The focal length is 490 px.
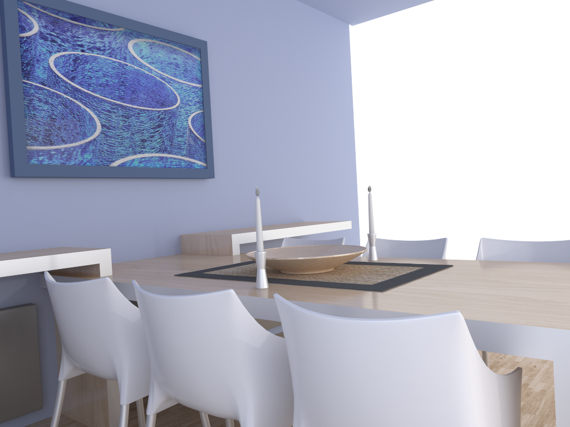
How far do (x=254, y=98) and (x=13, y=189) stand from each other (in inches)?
73.3

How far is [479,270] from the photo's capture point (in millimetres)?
1797

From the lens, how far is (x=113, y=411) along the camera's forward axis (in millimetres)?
2225

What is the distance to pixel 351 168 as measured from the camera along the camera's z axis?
186 inches

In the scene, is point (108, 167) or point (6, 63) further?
point (108, 167)

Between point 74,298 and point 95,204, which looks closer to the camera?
point 74,298

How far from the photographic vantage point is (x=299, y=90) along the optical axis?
4.13 m

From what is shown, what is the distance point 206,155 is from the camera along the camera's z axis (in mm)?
3215

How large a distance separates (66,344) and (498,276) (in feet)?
5.04

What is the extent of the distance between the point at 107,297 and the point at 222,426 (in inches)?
38.8

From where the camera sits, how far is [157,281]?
1955 mm

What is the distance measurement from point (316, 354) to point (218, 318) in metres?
0.33

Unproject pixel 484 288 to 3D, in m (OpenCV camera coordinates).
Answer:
(0.59, 0.22, 1.46)

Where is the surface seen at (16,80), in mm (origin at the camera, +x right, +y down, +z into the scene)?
(-1259, -625, 2314)

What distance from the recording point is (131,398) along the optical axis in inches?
64.7

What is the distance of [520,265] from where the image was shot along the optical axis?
1.86 metres

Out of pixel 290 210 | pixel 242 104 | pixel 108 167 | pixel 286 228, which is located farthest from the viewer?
pixel 290 210

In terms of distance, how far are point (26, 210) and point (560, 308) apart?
2286 mm

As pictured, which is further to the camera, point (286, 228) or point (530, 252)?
point (286, 228)

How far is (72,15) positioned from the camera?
2.54m

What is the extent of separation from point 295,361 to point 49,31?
217 cm

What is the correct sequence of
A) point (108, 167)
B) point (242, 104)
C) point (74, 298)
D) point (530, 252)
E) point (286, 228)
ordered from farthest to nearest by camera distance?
point (242, 104) → point (286, 228) → point (108, 167) → point (530, 252) → point (74, 298)

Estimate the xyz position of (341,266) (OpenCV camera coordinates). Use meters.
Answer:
(0.24, 0.23, 2.09)
